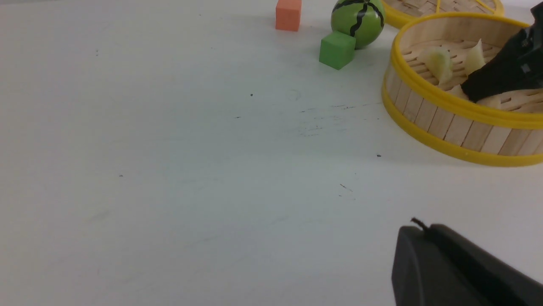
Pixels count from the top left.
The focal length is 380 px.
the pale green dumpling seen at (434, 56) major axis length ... 0.048 meters
